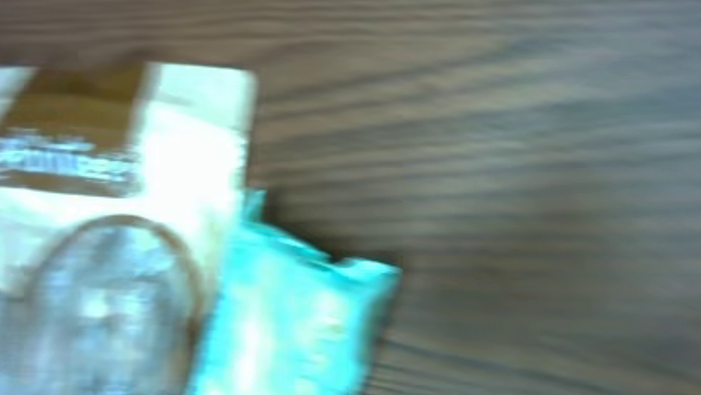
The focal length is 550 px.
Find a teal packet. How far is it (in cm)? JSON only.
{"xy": [292, 326], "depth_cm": 20.8}
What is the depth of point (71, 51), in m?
0.273
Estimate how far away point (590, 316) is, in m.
0.211
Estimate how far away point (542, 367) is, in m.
0.219
